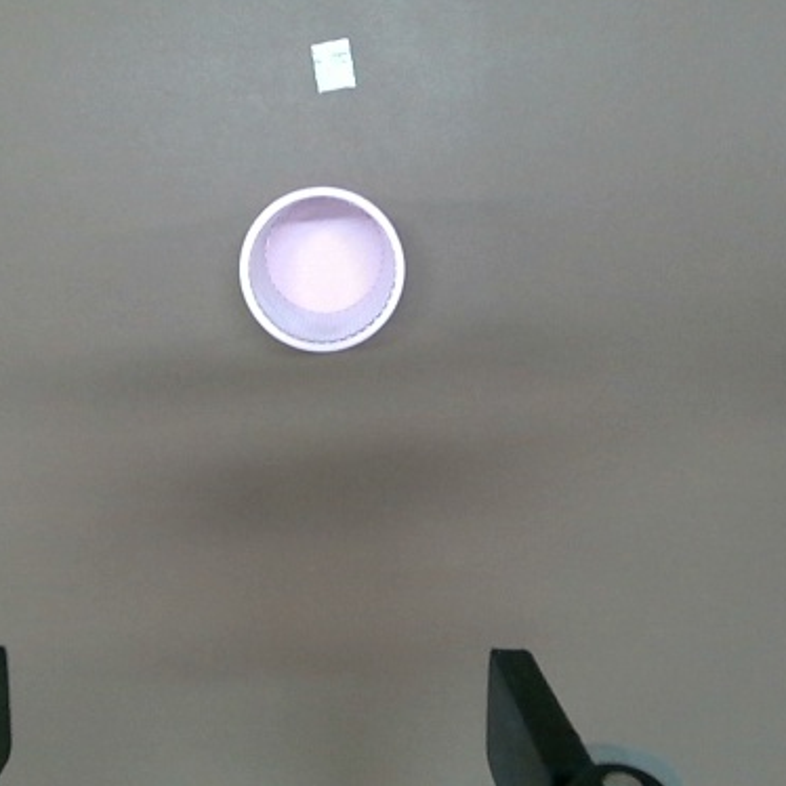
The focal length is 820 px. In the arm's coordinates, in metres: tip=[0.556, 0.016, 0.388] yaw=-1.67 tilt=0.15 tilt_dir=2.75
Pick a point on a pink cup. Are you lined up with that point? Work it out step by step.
Pink cup: at (322, 272)
Spot straight below the gripper: (308, 344)
Error right in the picture ≈ 0.007 m
Error up in the picture ≈ 0.031 m
Picture right, in the arm's axes = (cos(yaw), sin(yaw)) = (cos(-1.67), sin(-1.67)) = (-0.099, -0.995)
Picture up, in the arm's axes = (-sin(yaw), cos(yaw)) = (0.995, -0.099)
Move = error right × picture right + error up × picture up = 0.007 × (-0.099, -0.995) + 0.031 × (0.995, -0.099) = (0.030, -0.010) m
Target = tip + move = (0.556, 0.016) + (0.030, -0.010) = (0.586, 0.006) m
Length of the move = √(0.030² + (-0.010)²) = 0.032 m
Lined up (within 0.02 m)? 0.032 ≥ 0.02, so no
